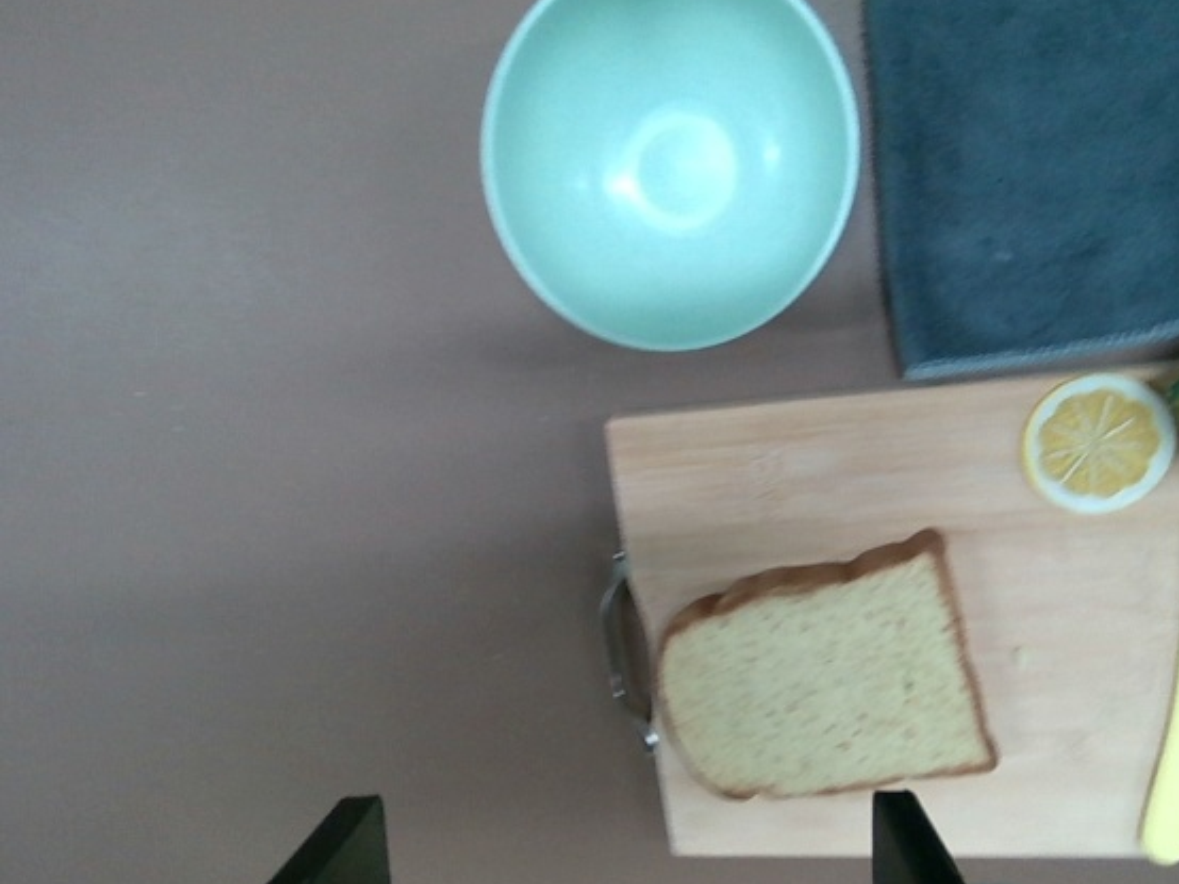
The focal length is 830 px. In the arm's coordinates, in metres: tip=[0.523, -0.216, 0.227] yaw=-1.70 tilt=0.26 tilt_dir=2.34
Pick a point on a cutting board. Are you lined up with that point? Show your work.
Cutting board: pixel (735, 490)
Going straight down, the gripper lands at: (737, 485)
Error right in the image ~ -0.001 m
Error up in the image ~ -0.002 m
Image right, in the arm's axes = (cos(yaw), sin(yaw)) = (cos(-1.70), sin(-1.70)) = (-0.129, -0.992)
Image up, in the arm's axes = (-sin(yaw), cos(yaw)) = (0.992, -0.129)
Move = error right * image right + error up * image up = -0.001 * (-0.129, -0.992) + (-0.002) * (0.992, -0.129) = (-0.002, 0.001) m
Goal = tip + move = (0.523, -0.216) + (-0.002, 0.001) = (0.521, -0.215) m
Length of the move = sqrt((-0.002)**2 + 0.001**2) = 0.002 m
Lined up (within 0.02 m)? 0.002 < 0.02, so yes
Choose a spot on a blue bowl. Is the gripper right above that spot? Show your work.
Blue bowl: pixel (673, 128)
Going straight down, the gripper lands at: (737, 485)
Error right in the image ~ -0.026 m
Error up in the image ~ 0.147 m
Image right, in the arm's axes = (cos(yaw), sin(yaw)) = (cos(-1.70), sin(-1.70)) = (-0.129, -0.992)
Image up, in the arm's axes = (-sin(yaw), cos(yaw)) = (0.992, -0.129)
Move = error right * image right + error up * image up = -0.026 * (-0.129, -0.992) + 0.147 * (0.992, -0.129) = (0.149, 0.007) m
Goal = tip + move = (0.523, -0.216) + (0.149, 0.007) = (0.672, -0.209) m
Length of the move = sqrt(0.149**2 + 0.007**2) = 0.149 m
Lined up (within 0.02 m)? 0.149 >= 0.02, so no
